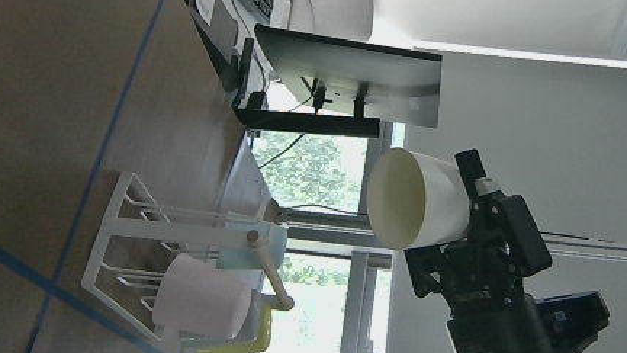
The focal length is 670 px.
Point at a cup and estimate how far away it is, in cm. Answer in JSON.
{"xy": [417, 193], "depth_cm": 55.6}
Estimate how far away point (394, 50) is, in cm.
110.1
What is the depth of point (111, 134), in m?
0.738
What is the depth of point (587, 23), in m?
2.796
